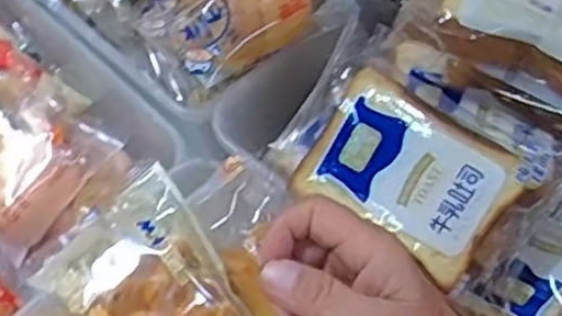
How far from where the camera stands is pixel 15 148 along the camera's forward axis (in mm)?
499

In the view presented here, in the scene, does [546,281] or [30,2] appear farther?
[30,2]

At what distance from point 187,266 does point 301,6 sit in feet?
0.589

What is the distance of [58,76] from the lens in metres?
0.562

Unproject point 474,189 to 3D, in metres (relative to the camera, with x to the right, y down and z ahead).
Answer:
(0.100, 0.016, 0.382)

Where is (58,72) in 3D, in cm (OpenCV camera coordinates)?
(-16.2, -6.2, 56.1)

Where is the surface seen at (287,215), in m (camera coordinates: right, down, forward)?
(0.003, 0.025, 0.326)

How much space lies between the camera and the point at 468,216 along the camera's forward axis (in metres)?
0.383

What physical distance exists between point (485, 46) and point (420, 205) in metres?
0.088

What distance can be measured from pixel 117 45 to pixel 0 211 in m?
0.132

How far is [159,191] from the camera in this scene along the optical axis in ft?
1.350

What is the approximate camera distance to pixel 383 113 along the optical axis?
0.393 m

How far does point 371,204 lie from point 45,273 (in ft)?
0.588

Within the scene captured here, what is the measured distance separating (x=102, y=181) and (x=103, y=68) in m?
0.091

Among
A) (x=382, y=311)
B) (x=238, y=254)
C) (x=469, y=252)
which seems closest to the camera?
(x=382, y=311)

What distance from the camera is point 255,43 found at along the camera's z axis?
46.5 cm

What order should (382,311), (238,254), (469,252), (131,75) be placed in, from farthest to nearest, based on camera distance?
(131,75) → (238,254) → (469,252) → (382,311)

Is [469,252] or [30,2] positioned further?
[30,2]

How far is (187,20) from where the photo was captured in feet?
1.531

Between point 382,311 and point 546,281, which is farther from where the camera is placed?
point 546,281

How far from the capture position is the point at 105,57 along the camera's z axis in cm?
50.6

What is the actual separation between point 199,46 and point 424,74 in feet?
0.449

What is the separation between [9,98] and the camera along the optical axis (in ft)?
1.727
